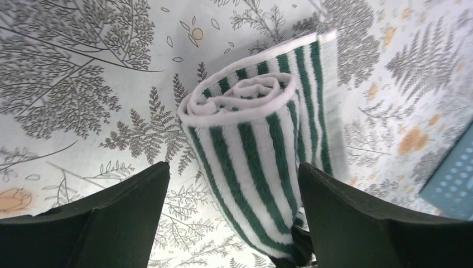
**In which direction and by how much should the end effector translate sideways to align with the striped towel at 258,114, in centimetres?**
Right: 1.4 centimetres

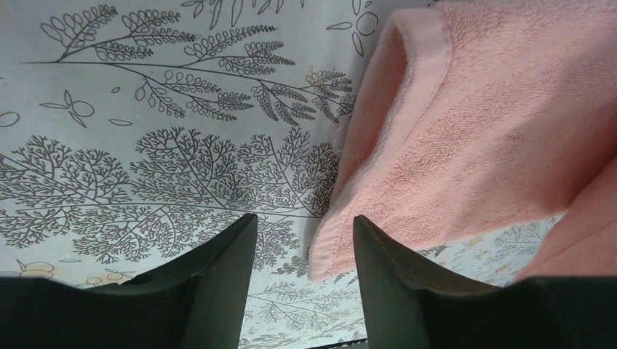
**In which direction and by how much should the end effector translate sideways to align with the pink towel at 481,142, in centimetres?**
Right: 9.1 centimetres

